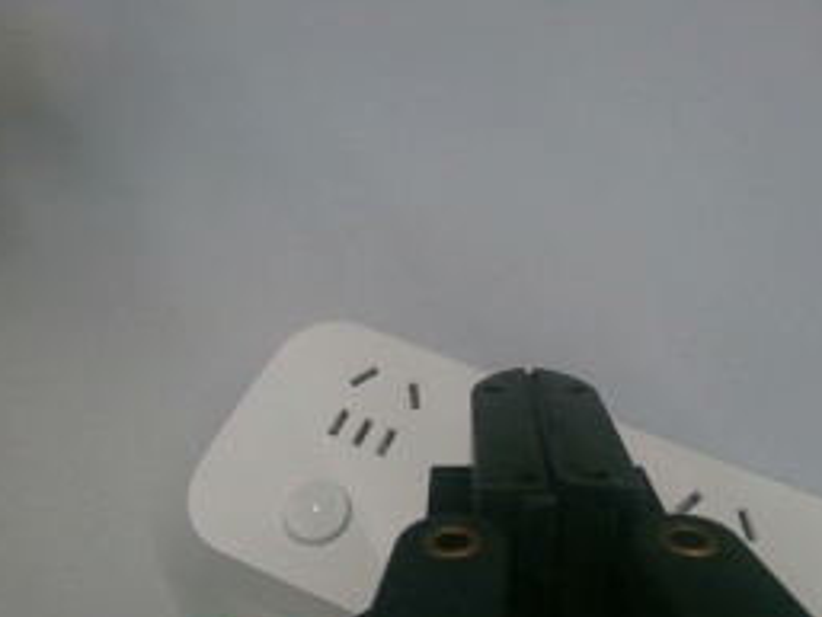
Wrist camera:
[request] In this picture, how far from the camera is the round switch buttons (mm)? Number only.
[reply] 157
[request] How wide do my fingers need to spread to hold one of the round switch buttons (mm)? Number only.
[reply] 15
